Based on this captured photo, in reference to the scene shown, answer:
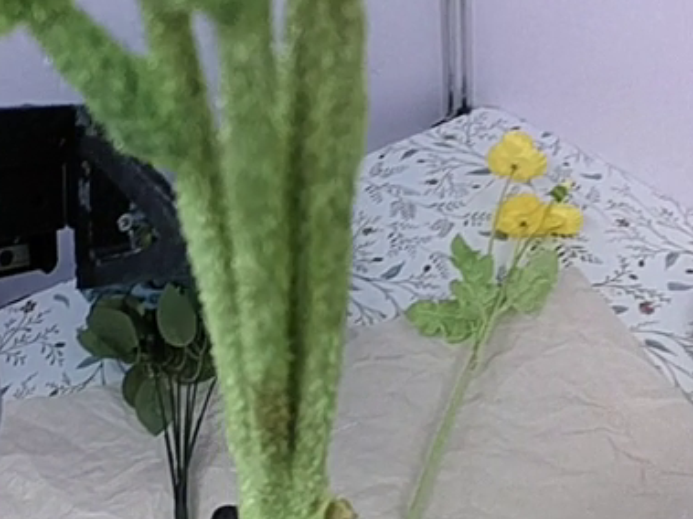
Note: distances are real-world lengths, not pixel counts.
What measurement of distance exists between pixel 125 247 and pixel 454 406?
1.073 ft

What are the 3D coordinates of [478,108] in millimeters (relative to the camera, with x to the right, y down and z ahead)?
(186, -206, 839)

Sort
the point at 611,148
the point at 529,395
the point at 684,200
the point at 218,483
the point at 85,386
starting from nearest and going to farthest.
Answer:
the point at 218,483
the point at 529,395
the point at 85,386
the point at 684,200
the point at 611,148

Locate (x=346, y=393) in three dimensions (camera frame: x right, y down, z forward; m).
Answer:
(0.001, 0.106, 0.486)

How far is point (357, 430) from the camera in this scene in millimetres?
456

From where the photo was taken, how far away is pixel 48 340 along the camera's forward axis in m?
0.55

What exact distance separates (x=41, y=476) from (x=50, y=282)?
0.26 m

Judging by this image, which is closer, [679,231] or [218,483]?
[218,483]

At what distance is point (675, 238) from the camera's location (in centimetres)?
59.3

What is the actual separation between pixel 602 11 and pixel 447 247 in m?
0.32

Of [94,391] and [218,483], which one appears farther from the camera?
[94,391]

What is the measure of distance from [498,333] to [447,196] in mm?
212

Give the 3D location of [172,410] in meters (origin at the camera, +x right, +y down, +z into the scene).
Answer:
(-0.133, 0.119, 0.464)

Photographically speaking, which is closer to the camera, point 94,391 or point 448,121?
point 94,391

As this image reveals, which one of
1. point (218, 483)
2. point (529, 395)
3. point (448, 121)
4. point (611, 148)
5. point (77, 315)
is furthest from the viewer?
point (448, 121)

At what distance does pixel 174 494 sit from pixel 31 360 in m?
0.23

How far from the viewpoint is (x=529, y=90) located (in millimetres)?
773

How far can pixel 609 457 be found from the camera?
16.31 inches

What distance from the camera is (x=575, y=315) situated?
1.728ft

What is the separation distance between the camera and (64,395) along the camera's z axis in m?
0.49

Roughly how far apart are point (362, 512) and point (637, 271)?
349 mm

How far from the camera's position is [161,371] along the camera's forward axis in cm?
47.9

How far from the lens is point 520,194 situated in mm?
674
